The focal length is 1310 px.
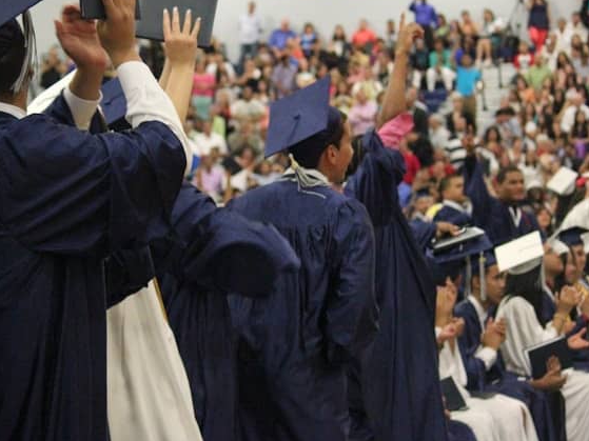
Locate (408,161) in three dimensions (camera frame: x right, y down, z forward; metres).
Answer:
(1.63, -0.85, 18.80)

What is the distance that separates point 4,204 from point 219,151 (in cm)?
1924

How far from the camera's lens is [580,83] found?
23685 millimetres

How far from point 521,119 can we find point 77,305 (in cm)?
2082

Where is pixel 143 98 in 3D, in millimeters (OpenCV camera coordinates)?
(-366, -297, 3170)

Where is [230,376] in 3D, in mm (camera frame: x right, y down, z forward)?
(-235, 570, 4794)

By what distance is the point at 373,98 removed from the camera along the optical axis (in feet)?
78.4

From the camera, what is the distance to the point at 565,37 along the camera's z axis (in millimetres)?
25578

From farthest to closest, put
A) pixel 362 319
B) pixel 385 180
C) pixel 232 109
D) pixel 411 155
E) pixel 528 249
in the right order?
pixel 232 109 → pixel 411 155 → pixel 528 249 → pixel 385 180 → pixel 362 319

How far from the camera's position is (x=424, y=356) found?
6.50 m

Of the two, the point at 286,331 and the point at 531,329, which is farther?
the point at 531,329

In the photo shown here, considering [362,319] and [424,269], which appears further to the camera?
[424,269]

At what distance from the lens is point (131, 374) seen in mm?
3667

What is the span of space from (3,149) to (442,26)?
24.0m

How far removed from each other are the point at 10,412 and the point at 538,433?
5748mm

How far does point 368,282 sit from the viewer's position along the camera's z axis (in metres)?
5.16

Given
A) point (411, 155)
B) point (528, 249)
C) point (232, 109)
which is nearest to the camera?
point (528, 249)

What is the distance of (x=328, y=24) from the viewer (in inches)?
1116

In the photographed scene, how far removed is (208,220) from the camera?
4425 mm

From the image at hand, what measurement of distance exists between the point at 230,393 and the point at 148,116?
1869mm

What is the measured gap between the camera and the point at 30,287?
10.0 feet

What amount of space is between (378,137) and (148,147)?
321cm

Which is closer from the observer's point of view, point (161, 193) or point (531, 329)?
point (161, 193)
